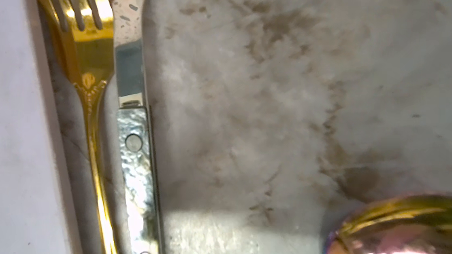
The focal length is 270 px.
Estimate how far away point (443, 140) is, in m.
0.093
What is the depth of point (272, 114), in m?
0.100
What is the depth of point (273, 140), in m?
0.102
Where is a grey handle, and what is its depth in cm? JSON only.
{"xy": [134, 132], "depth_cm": 10.5}
